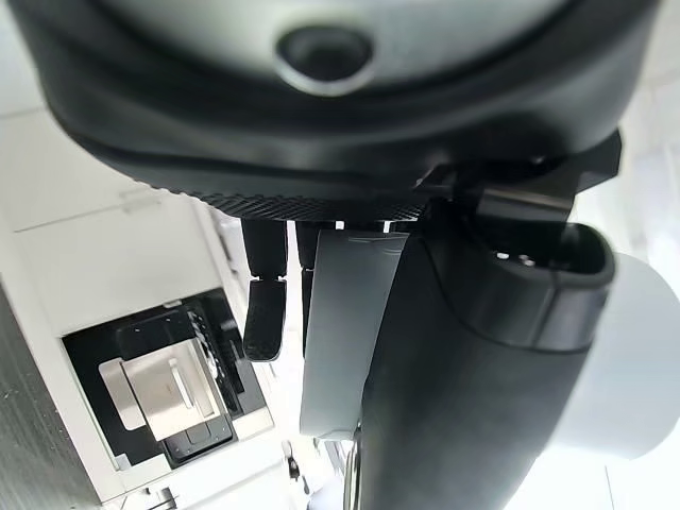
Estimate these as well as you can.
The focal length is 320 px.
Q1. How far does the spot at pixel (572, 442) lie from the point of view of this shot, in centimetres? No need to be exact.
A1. Looks like 8 cm.

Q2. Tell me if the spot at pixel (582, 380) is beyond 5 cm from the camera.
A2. yes

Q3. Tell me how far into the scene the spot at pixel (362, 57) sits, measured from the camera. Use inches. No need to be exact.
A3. Close to 2 in.

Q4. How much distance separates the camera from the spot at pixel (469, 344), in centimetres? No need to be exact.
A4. The spot at pixel (469, 344) sits about 6 cm away.

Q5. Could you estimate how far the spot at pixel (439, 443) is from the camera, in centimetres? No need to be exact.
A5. About 7 cm from the camera.

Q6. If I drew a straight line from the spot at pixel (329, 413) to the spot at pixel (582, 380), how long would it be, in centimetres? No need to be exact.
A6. Somewhere around 7 cm.

